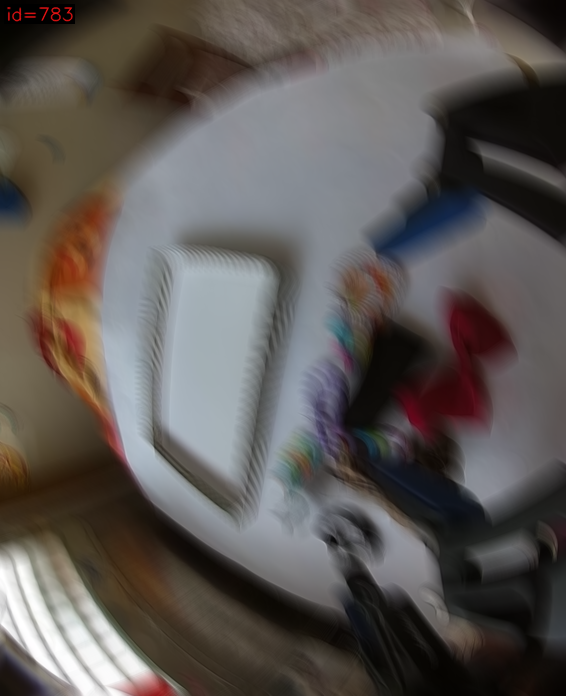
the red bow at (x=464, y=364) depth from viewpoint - 17 centimetres.
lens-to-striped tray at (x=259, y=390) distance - 27 centimetres.
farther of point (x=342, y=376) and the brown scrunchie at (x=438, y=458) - Point (x=342, y=376).
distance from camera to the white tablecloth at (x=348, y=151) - 22 centimetres.
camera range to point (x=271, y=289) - 24 centimetres.
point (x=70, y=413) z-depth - 60 centimetres.
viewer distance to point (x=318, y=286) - 25 centimetres.
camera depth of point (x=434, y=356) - 20 centimetres.
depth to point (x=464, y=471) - 19 centimetres.
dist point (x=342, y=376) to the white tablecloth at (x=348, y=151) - 24 centimetres.
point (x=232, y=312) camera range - 31 centimetres.
